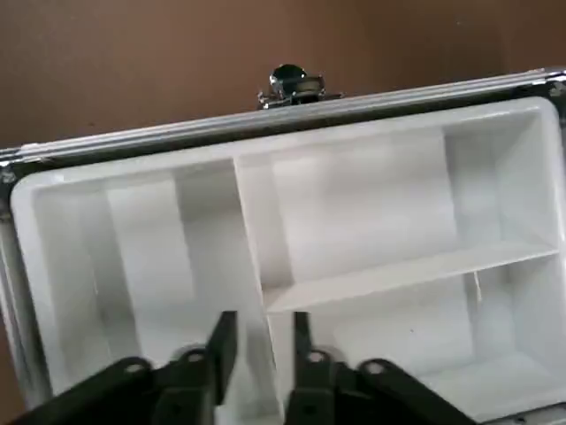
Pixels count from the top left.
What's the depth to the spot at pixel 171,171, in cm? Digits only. 14.8
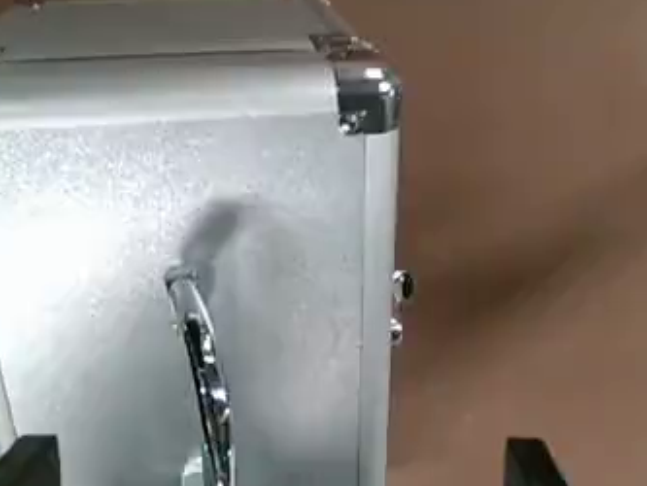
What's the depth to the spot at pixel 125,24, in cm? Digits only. 30.2
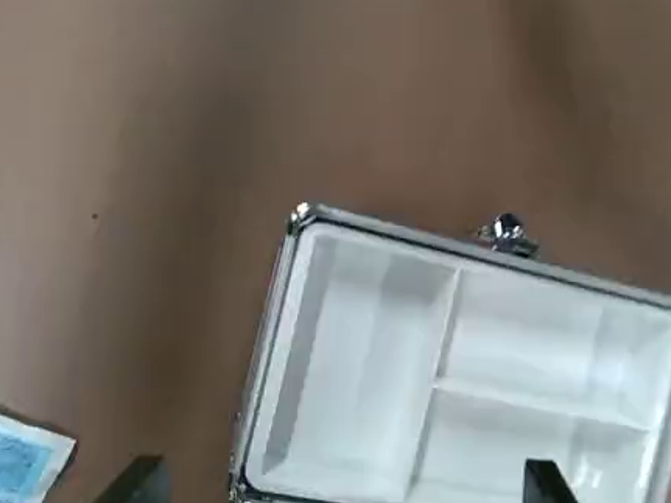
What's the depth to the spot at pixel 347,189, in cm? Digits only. 43.0
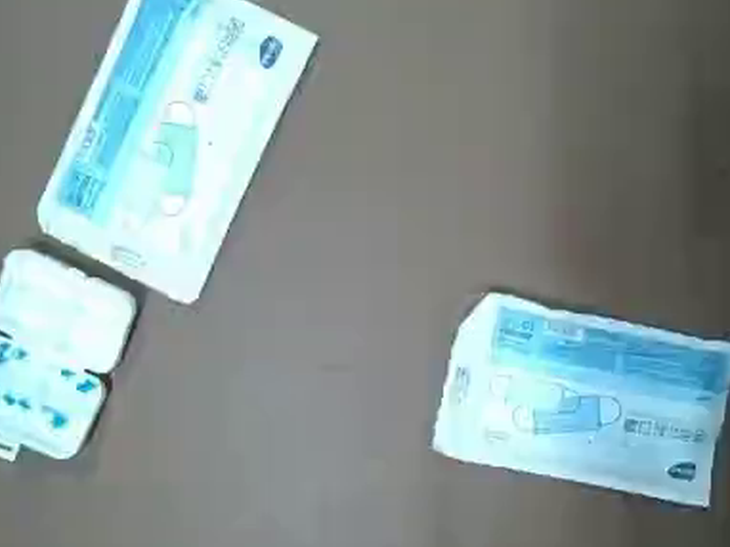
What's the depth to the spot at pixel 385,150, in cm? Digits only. 62.8
